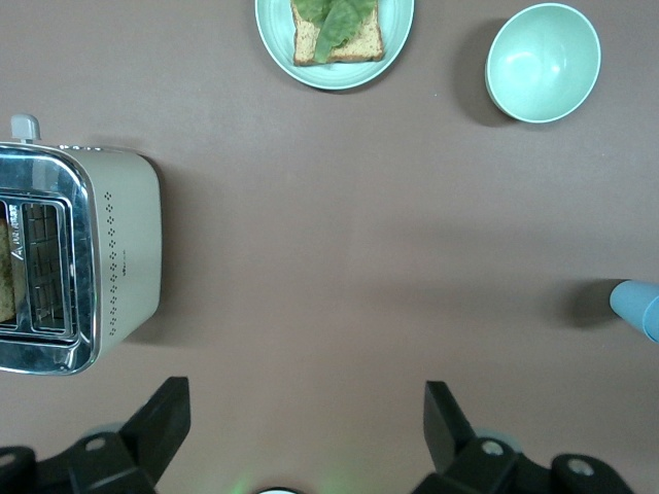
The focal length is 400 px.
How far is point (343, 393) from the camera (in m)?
0.638
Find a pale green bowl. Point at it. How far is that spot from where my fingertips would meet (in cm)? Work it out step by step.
Where the fingertips would meet: at (307, 402), depth ~ 16.4 cm
Pale green bowl: at (546, 54), depth ~ 51.2 cm
Forward = object depth - fingertip depth = 51.2 - 16.4 = 34.8 cm
Right of the fingertips ~ 28.7 cm
Down from the fingertips ~ -31.8 cm
Total distance = sqrt(forward**2 + right**2 + down**2) = sqrt(34.8**2 + 28.7**2 + (-31.8)**2) = 55.2 cm
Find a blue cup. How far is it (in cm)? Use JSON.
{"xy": [634, 298], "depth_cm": 54.3}
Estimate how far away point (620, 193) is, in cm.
56.3
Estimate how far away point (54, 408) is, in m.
0.653
